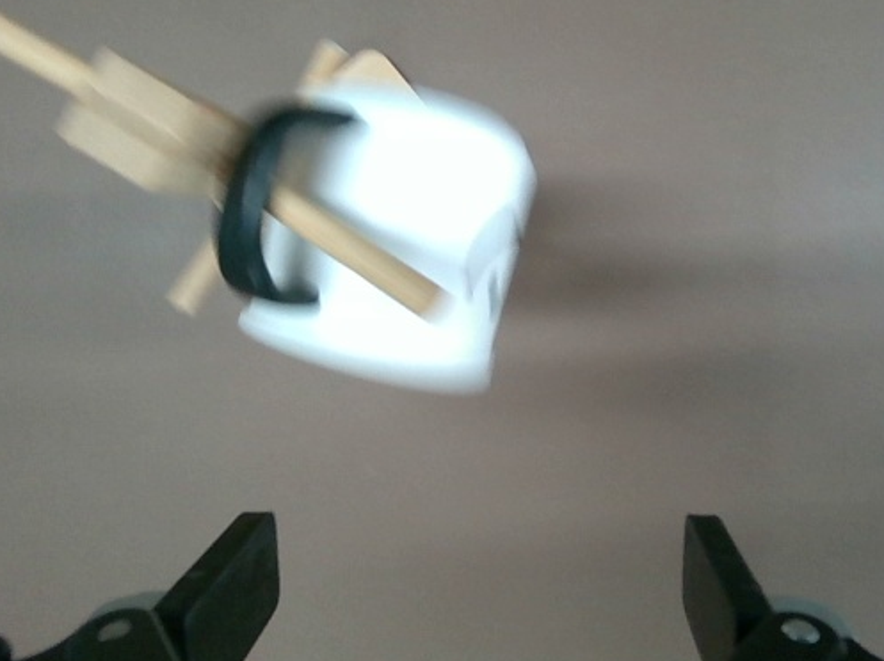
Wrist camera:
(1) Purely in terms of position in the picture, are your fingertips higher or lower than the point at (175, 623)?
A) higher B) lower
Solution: A
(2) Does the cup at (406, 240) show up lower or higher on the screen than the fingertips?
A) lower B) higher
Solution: B
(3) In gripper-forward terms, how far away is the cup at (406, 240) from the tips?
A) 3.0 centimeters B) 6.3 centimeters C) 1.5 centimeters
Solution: B
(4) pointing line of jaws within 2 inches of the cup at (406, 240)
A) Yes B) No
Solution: B
